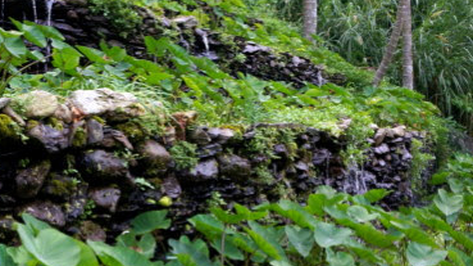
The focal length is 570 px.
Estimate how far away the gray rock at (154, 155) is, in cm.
244.3
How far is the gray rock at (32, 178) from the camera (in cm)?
196.8
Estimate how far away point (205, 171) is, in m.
2.727
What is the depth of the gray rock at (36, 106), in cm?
208.2
